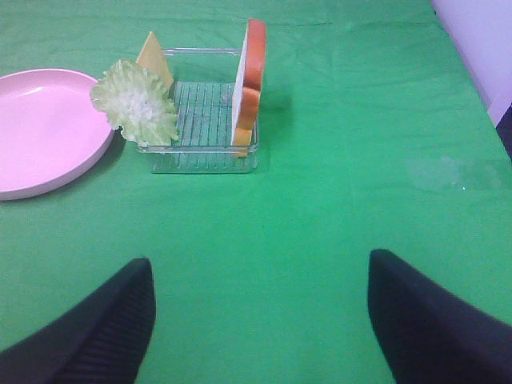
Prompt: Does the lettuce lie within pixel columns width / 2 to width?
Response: no

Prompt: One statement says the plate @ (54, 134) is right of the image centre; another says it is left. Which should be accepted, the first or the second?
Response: the second

